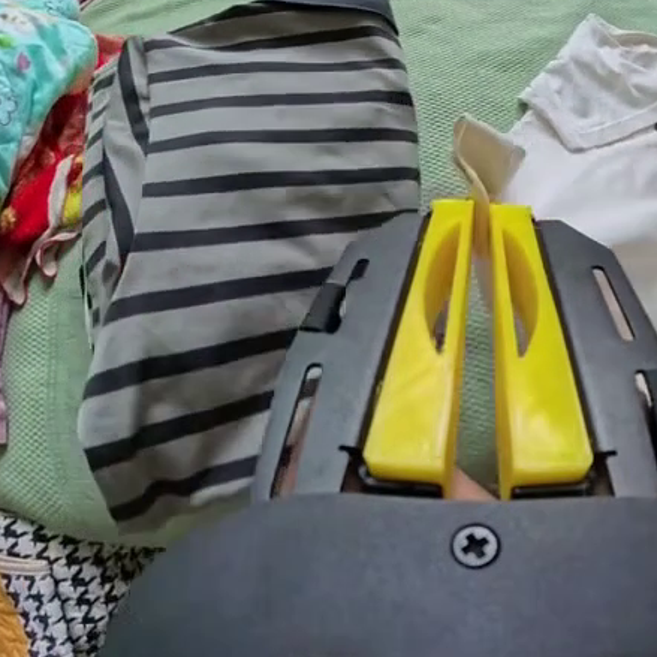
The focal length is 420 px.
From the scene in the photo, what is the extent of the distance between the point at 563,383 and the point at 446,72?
0.46 m

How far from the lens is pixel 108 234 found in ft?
0.72

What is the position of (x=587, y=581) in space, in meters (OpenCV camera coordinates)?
(0.030, 0.036, 0.045)

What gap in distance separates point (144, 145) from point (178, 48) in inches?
3.38

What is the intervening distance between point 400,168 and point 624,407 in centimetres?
25.6

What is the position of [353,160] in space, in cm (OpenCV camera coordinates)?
(1.3, -11.1, 27.1)

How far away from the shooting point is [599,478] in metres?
0.06

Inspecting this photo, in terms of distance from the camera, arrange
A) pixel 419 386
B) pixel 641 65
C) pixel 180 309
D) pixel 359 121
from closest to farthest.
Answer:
pixel 419 386, pixel 180 309, pixel 359 121, pixel 641 65

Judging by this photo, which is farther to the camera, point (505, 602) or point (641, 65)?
point (641, 65)

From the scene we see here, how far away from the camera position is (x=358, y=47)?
0.917 ft

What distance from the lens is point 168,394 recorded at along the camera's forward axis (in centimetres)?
21.4

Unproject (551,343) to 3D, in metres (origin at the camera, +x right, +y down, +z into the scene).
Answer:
(0.043, 0.004, 0.075)

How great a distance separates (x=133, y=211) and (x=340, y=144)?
5.48 inches

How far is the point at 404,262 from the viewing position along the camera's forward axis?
3.82 inches

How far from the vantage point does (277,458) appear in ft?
0.25

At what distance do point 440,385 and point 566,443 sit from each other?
2.5cm

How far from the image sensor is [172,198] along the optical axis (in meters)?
0.23

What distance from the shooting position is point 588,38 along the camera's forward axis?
39.0cm

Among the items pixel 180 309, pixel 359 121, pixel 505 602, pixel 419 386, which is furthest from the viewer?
pixel 359 121

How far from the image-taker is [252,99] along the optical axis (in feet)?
0.85

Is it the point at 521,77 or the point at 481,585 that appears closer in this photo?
the point at 481,585

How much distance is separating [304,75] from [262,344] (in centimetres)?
18.8

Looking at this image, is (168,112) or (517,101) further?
(517,101)
